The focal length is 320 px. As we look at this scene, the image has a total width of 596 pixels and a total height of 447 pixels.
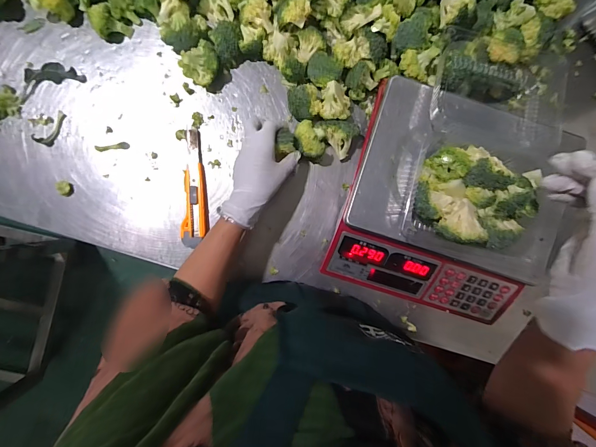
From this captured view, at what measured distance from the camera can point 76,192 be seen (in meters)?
0.538

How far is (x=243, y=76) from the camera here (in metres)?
0.547

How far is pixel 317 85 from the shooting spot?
20.95 inches

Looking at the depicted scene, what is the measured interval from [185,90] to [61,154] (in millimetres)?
230

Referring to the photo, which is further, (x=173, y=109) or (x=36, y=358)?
(x=36, y=358)

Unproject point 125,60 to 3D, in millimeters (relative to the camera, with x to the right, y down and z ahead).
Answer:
(-288, -273, 539)

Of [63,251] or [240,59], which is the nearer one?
[240,59]

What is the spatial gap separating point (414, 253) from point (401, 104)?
21.5 cm

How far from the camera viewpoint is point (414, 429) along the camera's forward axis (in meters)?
0.262

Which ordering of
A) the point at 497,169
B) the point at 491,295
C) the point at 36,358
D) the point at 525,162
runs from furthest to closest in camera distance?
the point at 36,358
the point at 491,295
the point at 525,162
the point at 497,169

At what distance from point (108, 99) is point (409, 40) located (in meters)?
0.486

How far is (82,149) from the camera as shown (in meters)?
0.536

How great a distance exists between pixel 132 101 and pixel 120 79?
0.042 meters

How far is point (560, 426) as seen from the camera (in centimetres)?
33.1

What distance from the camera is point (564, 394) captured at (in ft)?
1.058

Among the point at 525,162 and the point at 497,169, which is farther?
the point at 525,162

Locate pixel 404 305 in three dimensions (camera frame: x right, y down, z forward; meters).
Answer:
(0.184, 0.142, 0.559)

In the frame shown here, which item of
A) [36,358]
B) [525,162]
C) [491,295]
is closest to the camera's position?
[525,162]

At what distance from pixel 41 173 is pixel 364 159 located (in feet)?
1.722

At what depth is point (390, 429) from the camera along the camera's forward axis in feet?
0.836

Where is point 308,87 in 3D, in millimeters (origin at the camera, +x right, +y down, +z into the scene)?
(16, -211, 502)

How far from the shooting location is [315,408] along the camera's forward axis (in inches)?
9.78

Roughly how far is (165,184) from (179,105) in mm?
134
